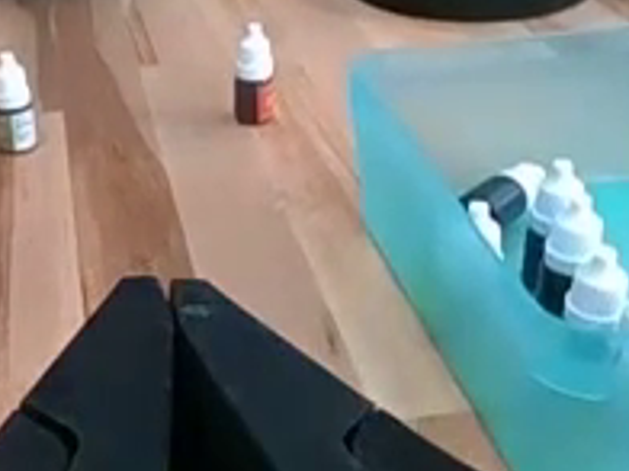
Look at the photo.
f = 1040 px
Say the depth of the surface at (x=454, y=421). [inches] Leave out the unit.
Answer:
13.4
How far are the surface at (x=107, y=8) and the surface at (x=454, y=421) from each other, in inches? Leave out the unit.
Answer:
16.3
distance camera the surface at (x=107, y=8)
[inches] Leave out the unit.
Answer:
25.9
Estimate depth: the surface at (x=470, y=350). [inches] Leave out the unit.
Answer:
13.5
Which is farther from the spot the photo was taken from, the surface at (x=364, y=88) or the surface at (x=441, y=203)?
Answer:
surface at (x=364, y=88)
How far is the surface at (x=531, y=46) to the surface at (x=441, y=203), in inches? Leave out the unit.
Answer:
4.6
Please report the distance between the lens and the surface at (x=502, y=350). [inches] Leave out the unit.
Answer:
12.3
